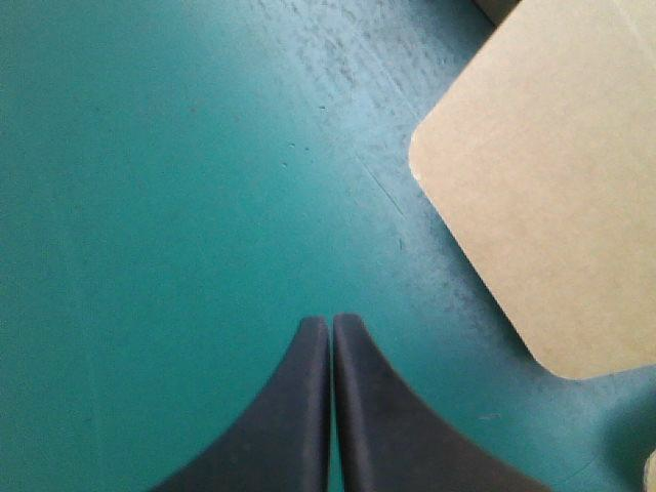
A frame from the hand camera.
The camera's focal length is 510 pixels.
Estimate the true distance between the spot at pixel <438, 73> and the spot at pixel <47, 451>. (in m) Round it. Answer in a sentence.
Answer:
From the spot at pixel <438, 73> to the spot at pixel <47, 451> it is 0.34 m.
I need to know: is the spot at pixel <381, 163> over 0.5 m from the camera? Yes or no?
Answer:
No
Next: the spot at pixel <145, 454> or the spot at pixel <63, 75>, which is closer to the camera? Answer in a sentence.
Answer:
In the depth comparison of the spot at pixel <145, 454> and the spot at pixel <63, 75>, the closer one is the spot at pixel <145, 454>.
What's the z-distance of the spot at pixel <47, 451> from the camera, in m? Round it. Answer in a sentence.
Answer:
The z-distance from the camera to the spot at pixel <47, 451> is 0.32 m.
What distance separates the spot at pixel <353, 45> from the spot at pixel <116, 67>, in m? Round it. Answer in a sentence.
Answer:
The spot at pixel <353, 45> and the spot at pixel <116, 67> sit about 0.18 m from each other.
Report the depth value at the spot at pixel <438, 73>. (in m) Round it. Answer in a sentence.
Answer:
The camera sees the spot at pixel <438, 73> at a depth of 0.30 m.
